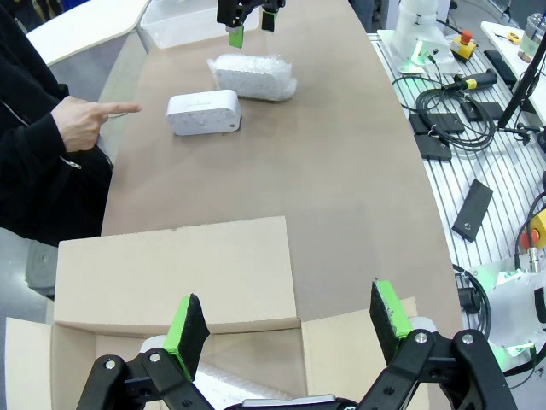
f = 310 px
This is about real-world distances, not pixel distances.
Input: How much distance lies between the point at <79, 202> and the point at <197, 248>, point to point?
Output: Just about 0.506 meters.
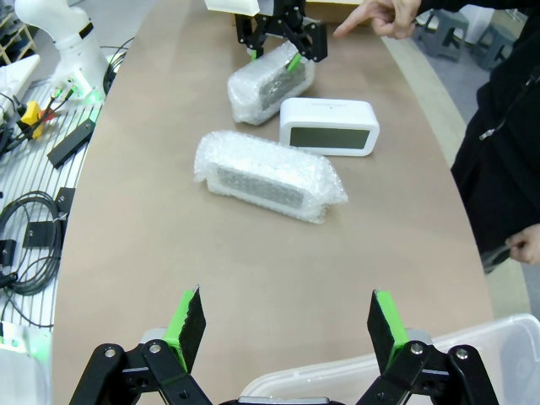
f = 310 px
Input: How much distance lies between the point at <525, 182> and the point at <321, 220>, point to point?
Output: Just about 0.396 meters.
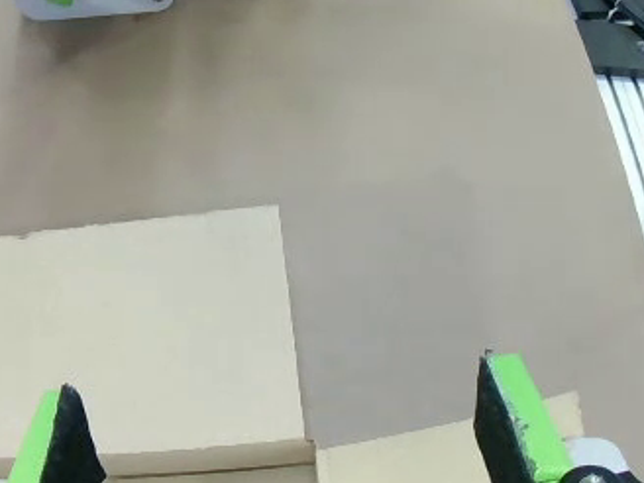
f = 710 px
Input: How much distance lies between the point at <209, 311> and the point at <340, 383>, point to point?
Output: Just about 0.134 meters.
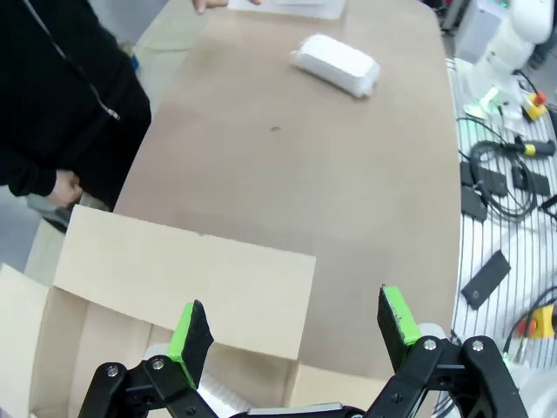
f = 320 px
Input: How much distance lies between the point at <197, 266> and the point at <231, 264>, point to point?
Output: Just about 0.040 meters.
